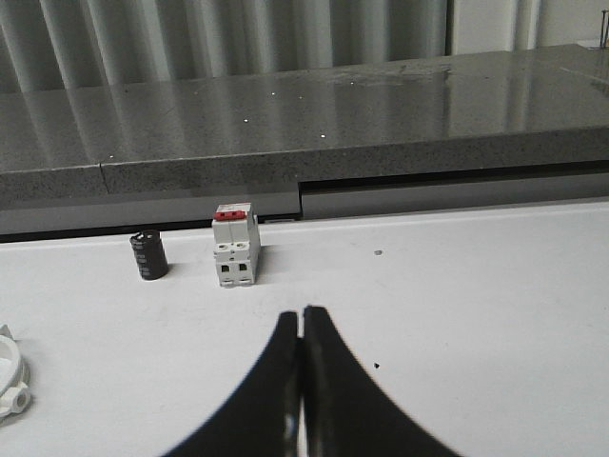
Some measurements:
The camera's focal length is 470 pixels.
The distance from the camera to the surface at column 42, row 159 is 58.8 cm.
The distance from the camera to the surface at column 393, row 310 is 41.4 cm.
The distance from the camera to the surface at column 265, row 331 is 40.4 cm.
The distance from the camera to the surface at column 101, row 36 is 108.7 cm.
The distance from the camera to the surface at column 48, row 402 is 35.5 cm.
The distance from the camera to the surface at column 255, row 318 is 42.3 cm.
